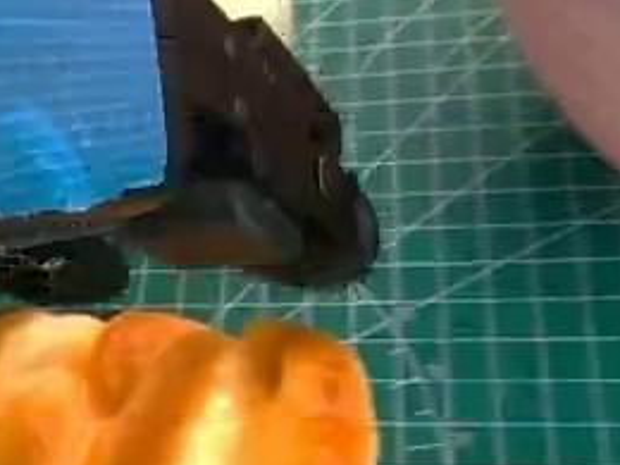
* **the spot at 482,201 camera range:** 225 mm
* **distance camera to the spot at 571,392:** 196 mm
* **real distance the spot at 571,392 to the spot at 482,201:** 50 mm
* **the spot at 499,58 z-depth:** 250 mm
